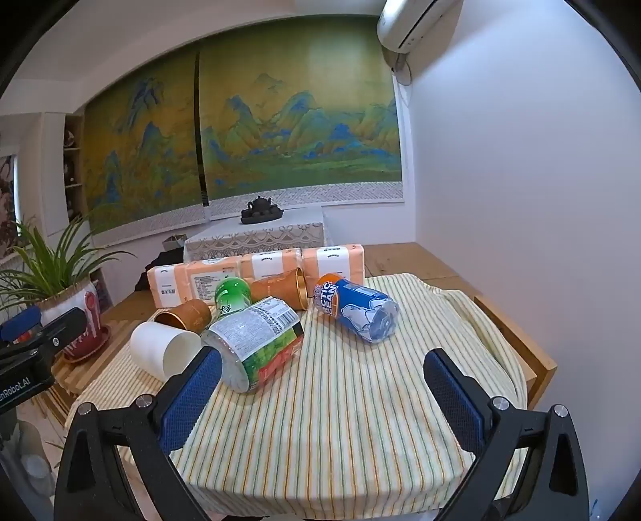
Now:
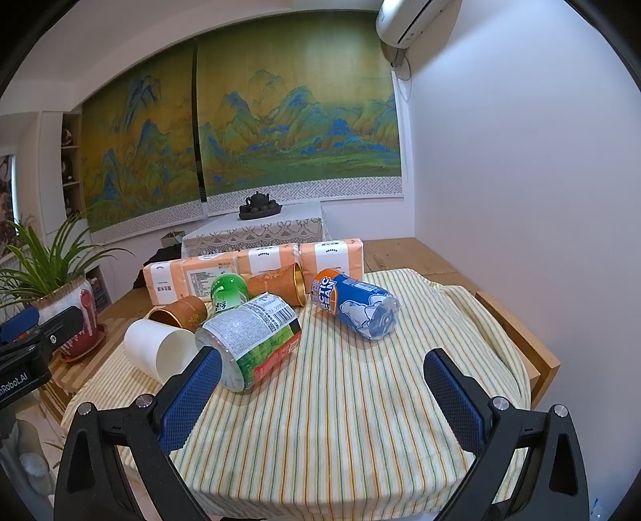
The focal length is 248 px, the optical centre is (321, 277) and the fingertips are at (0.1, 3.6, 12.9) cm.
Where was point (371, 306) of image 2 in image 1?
[371, 310]
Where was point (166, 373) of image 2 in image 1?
[169, 374]
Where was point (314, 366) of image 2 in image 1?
[316, 367]
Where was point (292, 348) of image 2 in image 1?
[294, 350]
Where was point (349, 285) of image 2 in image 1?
[350, 289]
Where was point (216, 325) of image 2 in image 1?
[222, 327]
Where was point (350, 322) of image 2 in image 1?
[351, 325]
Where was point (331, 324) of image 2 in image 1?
[333, 328]
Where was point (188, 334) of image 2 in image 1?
[194, 336]
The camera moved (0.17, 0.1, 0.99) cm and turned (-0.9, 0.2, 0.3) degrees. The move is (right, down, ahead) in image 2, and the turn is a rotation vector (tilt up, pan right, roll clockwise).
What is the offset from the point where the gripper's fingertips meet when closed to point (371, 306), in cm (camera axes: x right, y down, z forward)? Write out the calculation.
In image 1: (371, 310)
Lens distortion: small
Without the rotation = (371, 310) rotated by (0.9, -0.2, -0.3) degrees = (370, 306)
Shift in x = 370 − 371 = -1 px, too small to triangulate
Estimated depth ≈ 28.8 cm
Right of the camera = (x − centre x) × depth / focal length = (371 − 321) × 28.8 / 248 = 5.8 cm
Down from the camera = (y − centre y) × depth / focal length = (306 − 277) × 28.8 / 248 = 3.4 cm
Offset = (right, down, depth) − fingertips = (5.8, 3.4, 28.8) − (0.1, 3.6, 12.9) = (5.7, -0.2, 15.9) cm
Between the fingers? no
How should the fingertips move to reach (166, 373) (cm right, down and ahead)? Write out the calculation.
In image 1: (169, 374)
Lens distortion: too large to triangulate
Estimated depth ≈ 22.5 cm
Right of the camera ≈ -17.6 cm
Down from the camera ≈ 10.9 cm
Offset = (right, down, depth) − fingertips = (-17.6, 10.9, 22.5) − (0.1, 3.6, 12.9) = (-17.7, 7.3, 9.6) cm
Between the fingers? no
